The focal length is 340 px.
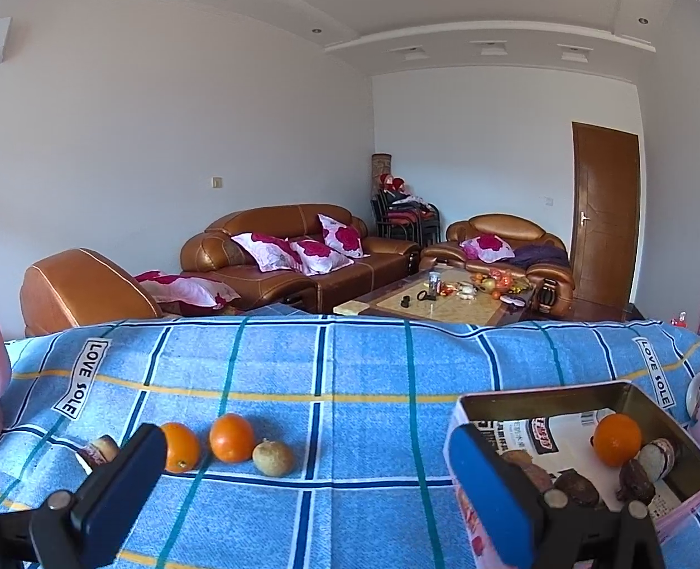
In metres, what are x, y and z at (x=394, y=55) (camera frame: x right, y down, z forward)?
(0.634, -2.839, 3.519)

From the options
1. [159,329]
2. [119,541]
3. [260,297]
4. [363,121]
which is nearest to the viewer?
[119,541]

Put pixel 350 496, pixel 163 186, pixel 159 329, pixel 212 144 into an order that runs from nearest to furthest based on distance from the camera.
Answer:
pixel 350 496
pixel 159 329
pixel 163 186
pixel 212 144

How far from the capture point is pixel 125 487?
62mm

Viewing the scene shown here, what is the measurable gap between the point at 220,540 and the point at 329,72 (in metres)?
4.262

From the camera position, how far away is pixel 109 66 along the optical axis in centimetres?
153.7

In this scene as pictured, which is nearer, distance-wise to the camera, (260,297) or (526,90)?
(260,297)

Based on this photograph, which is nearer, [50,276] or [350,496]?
[350,496]

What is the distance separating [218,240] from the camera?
2256 millimetres

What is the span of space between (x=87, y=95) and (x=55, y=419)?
2.335 m

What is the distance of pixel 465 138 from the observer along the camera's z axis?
3813mm

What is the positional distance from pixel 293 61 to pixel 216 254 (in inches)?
90.47

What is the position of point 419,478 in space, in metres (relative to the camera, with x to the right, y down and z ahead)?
(0.052, 0.130, 0.205)

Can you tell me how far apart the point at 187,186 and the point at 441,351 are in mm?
2488

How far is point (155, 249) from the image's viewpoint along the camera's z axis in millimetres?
2116

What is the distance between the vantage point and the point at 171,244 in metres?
2.221

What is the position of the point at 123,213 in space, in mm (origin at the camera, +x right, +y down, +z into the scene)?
(-1461, -524, 1868)

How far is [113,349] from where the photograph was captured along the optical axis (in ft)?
0.906

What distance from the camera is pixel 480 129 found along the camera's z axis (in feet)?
12.105

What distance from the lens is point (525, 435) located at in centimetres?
23.4

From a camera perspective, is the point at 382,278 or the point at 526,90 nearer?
the point at 382,278

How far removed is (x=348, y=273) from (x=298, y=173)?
1376 mm

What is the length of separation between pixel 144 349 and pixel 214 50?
2.959 metres
